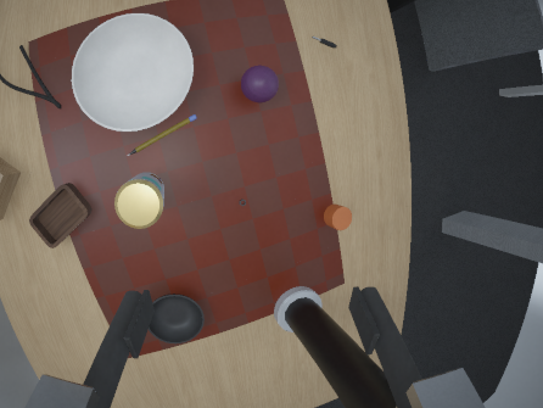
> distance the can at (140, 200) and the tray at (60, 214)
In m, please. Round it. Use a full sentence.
The segment joining the can at (140, 200) and the tray at (60, 214) has a length of 0.20 meters.
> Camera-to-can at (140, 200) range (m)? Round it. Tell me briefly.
The can at (140, 200) is at a depth of 0.28 meters.
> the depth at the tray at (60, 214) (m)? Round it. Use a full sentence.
Seen from the camera, the tray at (60, 214) lies at a depth of 0.36 meters.
